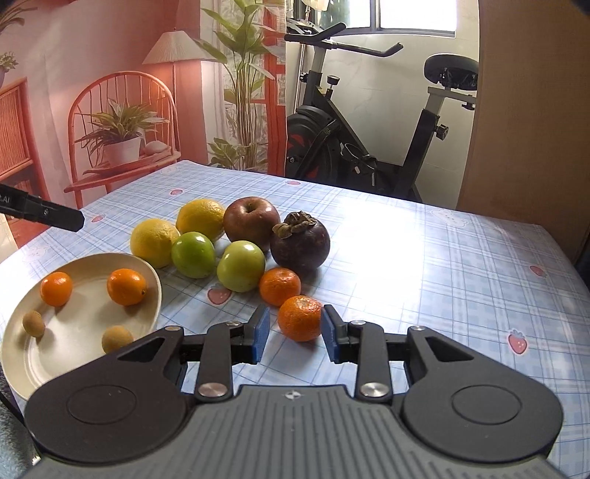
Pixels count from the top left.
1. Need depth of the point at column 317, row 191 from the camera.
Approx. 0.478 meters
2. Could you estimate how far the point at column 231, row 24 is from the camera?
Approx. 0.797 meters
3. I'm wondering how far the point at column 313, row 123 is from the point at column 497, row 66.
Approx. 0.902 meters
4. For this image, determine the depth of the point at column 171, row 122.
Approx. 0.865 meters
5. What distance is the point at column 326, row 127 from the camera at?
Approx. 1.101 meters
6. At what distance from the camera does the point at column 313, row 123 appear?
Approx. 1.159 meters
